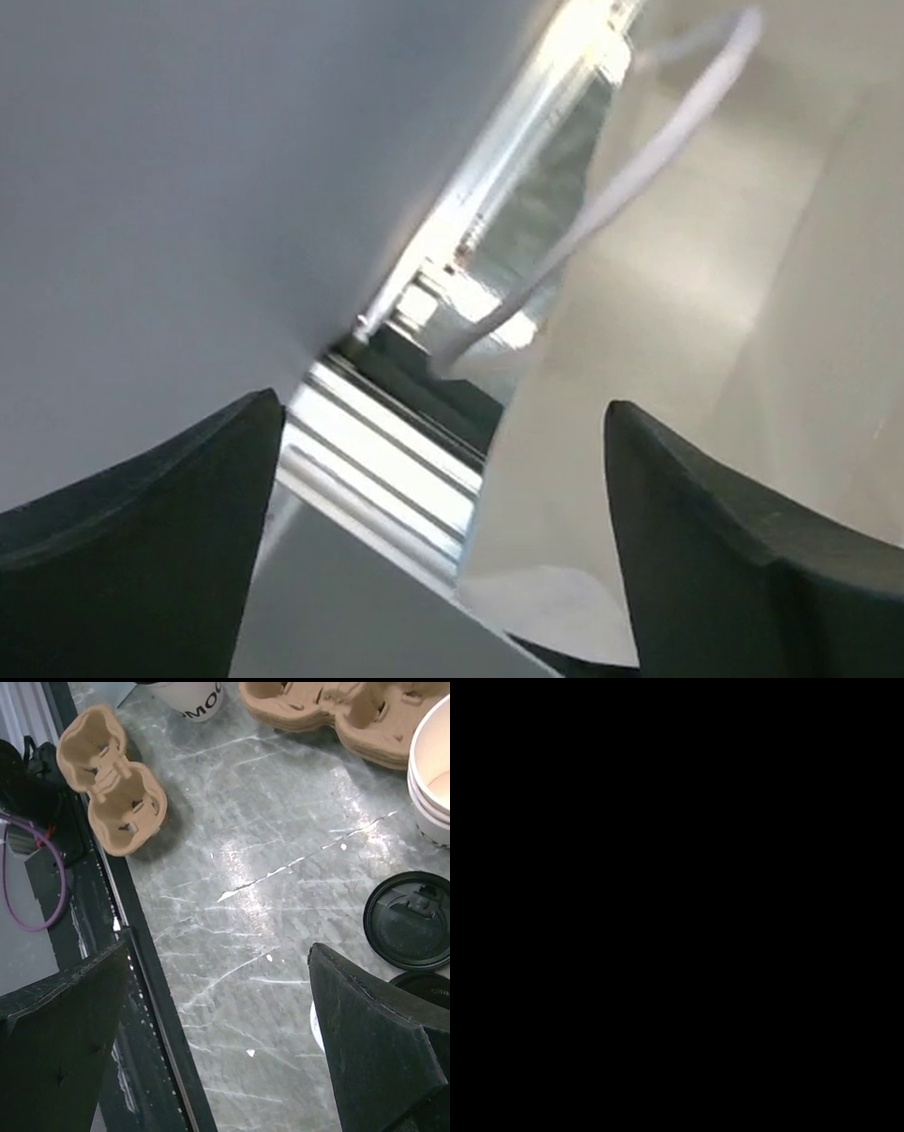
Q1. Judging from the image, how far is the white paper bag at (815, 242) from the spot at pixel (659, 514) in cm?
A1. 33.8

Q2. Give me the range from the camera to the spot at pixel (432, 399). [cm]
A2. 48.4

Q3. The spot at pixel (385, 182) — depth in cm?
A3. 37.7

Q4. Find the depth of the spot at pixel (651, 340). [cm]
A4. 44.5

